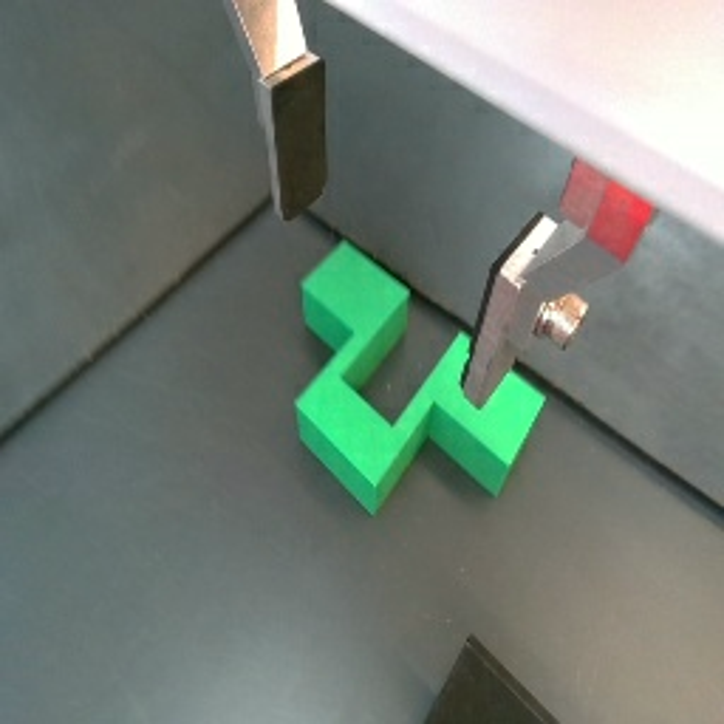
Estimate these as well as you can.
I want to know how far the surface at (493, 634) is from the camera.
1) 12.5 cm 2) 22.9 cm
2
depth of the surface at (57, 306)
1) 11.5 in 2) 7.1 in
1
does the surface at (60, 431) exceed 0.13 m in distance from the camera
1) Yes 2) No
1
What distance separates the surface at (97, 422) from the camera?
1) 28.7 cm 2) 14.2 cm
1
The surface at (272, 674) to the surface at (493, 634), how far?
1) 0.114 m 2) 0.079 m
1
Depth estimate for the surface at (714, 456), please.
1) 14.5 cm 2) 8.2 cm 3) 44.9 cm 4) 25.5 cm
4
